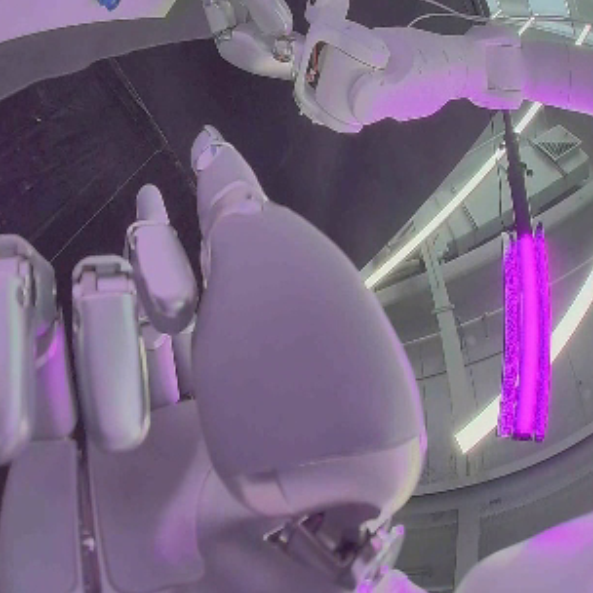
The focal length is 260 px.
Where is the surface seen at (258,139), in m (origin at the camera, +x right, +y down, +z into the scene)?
(-0.135, -0.497, 0.956)

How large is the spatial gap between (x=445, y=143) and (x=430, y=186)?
0.666 ft

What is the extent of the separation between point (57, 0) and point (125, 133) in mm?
747

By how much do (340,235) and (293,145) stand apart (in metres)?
0.443

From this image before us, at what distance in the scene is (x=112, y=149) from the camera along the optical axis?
0.639m

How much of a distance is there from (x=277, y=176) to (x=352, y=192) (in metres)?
0.368

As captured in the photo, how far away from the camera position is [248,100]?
85.7cm

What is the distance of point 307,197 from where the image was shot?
1152 mm

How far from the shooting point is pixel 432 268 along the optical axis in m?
2.764

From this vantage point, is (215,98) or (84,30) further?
(215,98)

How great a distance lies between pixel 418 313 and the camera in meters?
2.911

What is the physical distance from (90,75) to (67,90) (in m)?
0.110

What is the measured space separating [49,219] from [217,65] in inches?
28.03

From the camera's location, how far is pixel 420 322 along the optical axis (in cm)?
285.8

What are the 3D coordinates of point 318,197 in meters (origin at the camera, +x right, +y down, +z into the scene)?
(0.110, -0.352, 1.169)

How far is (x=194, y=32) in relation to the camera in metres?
0.399

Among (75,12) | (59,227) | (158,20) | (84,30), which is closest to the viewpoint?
(75,12)

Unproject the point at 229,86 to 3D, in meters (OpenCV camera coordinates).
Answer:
(-0.221, -0.617, 0.813)

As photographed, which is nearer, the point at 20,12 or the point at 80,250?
the point at 20,12

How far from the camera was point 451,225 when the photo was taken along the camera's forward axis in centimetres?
304.7

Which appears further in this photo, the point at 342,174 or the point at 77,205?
the point at 342,174

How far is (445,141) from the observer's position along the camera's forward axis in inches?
48.01

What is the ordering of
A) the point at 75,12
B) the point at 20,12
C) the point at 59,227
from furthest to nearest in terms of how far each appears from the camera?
the point at 59,227 → the point at 75,12 → the point at 20,12
